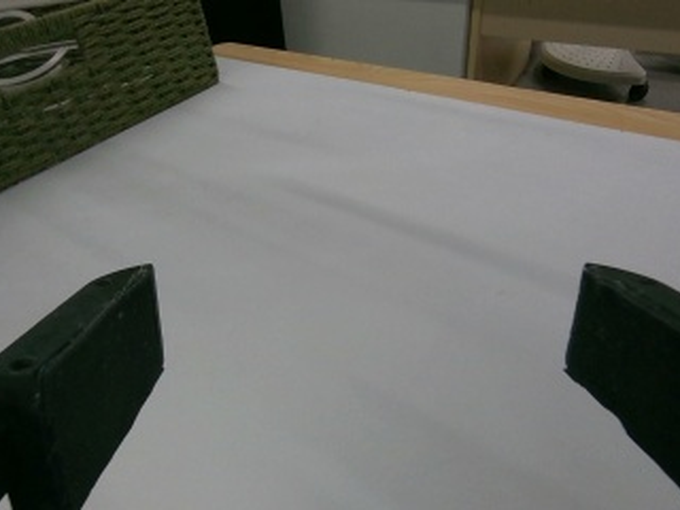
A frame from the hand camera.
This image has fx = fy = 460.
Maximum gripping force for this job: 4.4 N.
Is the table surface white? Yes, the table surface is white.
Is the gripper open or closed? The gripper is open.
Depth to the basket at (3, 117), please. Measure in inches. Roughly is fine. 15
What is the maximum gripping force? 4.4 N
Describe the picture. Two dark gripper fingers reach over a mostly empty white tabletop with a wooden edge, with a green woven basket at the upper left.
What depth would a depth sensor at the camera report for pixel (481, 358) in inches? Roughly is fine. 9
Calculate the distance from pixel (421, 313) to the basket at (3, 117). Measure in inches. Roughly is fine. 16
